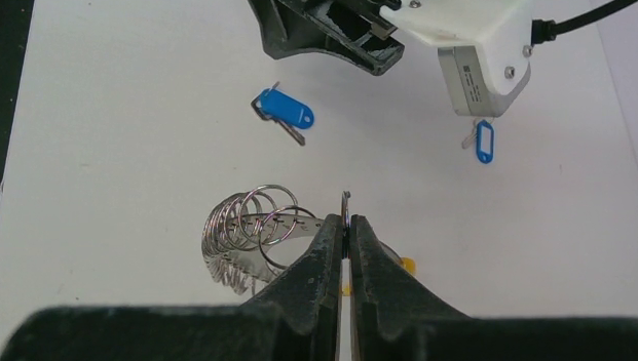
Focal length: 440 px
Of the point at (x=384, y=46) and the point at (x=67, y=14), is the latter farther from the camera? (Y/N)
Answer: Y
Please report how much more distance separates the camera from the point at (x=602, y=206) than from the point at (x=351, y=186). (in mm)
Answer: 147 millimetres
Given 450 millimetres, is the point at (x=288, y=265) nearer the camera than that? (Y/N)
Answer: Y
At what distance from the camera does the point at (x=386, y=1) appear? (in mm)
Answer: 199 millimetres
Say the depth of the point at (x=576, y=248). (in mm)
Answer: 473 millimetres
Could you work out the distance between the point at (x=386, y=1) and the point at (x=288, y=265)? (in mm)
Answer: 200 millimetres
